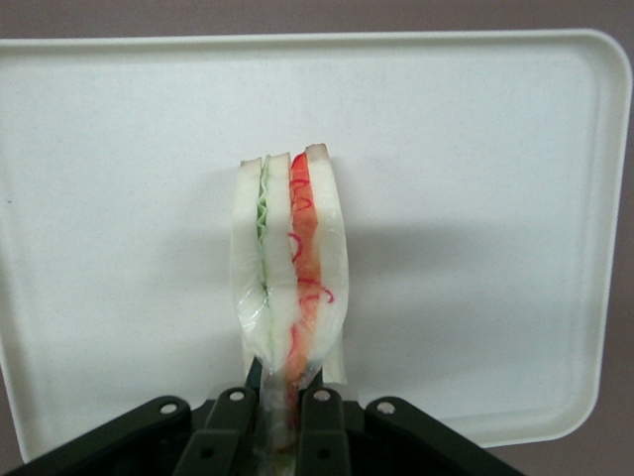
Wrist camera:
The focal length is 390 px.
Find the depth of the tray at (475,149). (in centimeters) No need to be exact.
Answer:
The depth is 24 centimeters.
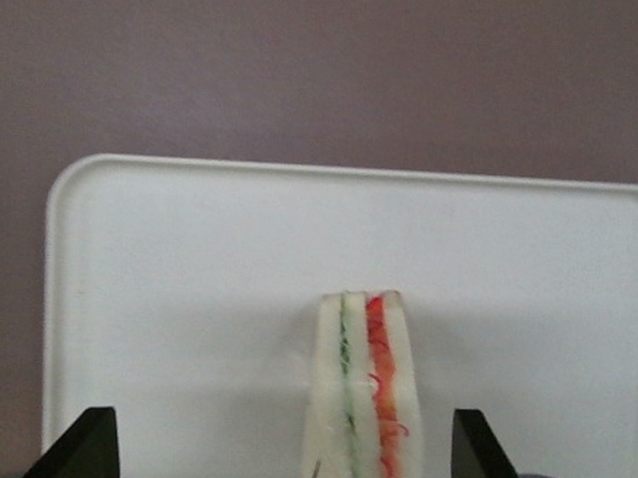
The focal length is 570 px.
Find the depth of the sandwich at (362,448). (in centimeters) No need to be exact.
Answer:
The depth is 24 centimeters.
